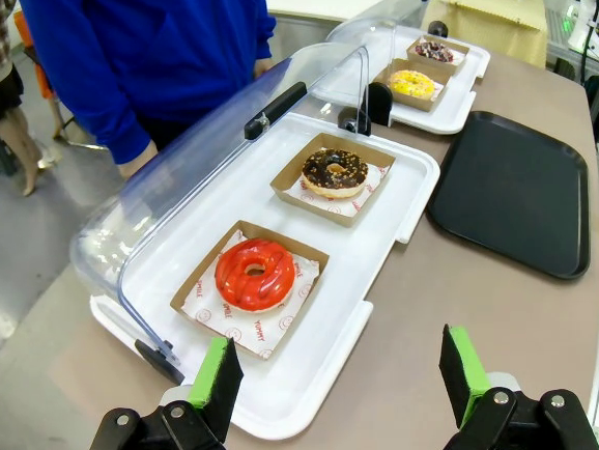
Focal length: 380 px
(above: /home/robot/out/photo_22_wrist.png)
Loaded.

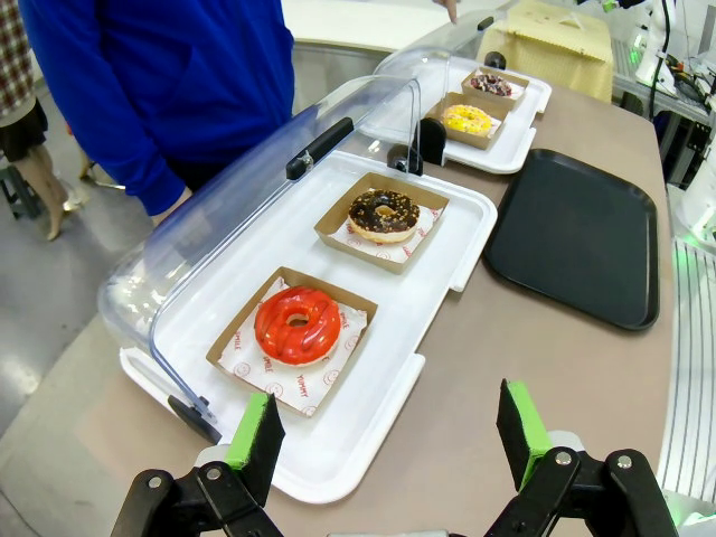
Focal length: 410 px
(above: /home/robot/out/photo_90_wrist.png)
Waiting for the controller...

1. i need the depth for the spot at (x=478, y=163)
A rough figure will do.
62 centimetres.
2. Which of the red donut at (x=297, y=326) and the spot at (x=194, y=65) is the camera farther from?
The spot at (x=194, y=65).
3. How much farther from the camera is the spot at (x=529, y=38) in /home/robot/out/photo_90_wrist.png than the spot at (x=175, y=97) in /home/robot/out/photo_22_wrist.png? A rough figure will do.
78 centimetres.
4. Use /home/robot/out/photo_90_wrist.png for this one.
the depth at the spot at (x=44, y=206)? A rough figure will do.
224 centimetres.
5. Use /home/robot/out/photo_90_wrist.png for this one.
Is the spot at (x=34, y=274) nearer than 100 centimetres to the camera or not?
No.
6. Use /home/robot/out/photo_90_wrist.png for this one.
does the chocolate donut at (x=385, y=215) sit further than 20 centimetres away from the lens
Yes.
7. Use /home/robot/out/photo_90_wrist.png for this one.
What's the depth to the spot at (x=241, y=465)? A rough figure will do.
10 centimetres.
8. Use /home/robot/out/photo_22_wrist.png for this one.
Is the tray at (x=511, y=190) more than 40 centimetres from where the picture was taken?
Yes.
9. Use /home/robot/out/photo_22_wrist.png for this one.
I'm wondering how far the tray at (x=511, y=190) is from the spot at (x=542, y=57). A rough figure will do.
135 centimetres.
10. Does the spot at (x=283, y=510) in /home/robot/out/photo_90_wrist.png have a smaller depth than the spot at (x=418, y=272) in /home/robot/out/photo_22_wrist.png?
Yes.
